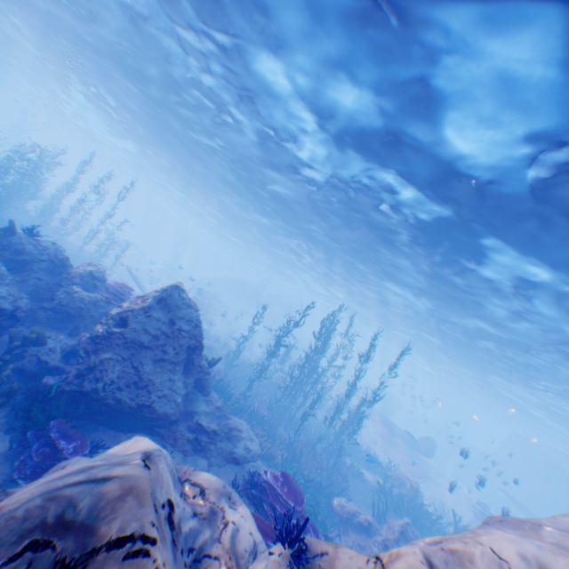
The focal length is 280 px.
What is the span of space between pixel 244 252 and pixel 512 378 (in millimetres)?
41227

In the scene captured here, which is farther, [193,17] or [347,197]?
[347,197]

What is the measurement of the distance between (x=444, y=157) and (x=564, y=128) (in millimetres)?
2953

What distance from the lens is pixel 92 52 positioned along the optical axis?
17.0 meters

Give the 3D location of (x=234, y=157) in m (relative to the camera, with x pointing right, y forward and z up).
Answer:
(-3.26, 18.48, 8.23)

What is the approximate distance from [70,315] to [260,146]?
11.8 metres

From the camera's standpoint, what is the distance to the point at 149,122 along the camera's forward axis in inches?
856

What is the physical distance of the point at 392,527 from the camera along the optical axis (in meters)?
10.1

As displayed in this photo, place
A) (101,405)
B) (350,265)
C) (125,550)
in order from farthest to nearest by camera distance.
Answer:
(350,265)
(101,405)
(125,550)

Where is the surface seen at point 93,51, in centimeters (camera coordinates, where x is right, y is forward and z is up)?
(-1123, 1675, 1374)

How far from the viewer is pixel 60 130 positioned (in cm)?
5203

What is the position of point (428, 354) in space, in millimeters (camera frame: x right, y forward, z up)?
(18948, 37312, -9153)

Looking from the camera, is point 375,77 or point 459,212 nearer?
point 375,77

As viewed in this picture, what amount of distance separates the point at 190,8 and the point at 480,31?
365 inches

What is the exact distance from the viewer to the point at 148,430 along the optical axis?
27.3ft

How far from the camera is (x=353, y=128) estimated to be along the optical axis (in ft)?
33.7

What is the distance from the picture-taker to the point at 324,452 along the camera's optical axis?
16.9m

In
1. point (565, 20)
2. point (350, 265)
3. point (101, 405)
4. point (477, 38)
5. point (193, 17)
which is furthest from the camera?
point (350, 265)

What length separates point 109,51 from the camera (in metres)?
15.6

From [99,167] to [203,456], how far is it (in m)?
82.1

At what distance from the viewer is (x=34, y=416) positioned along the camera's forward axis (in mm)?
6145

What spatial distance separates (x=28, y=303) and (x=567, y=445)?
57099mm

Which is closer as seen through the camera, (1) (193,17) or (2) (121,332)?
(2) (121,332)
